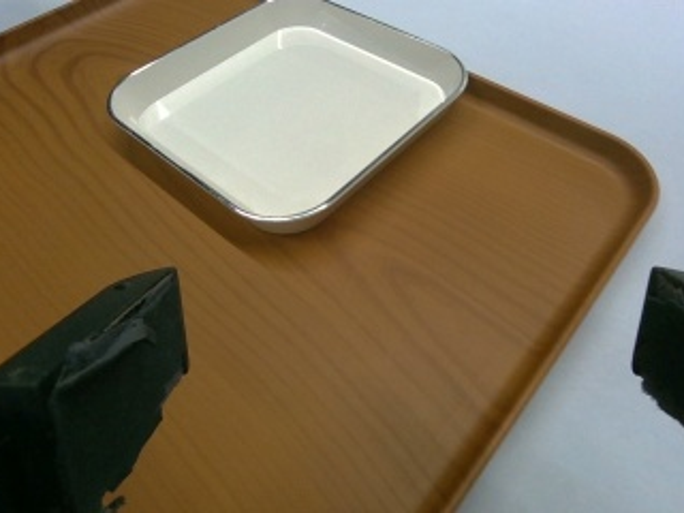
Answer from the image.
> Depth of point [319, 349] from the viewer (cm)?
18.0
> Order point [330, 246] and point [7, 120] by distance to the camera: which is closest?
point [330, 246]
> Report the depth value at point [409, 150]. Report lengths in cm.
23.6
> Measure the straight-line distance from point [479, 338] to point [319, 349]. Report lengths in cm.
6.2
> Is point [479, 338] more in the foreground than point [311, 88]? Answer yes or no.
yes
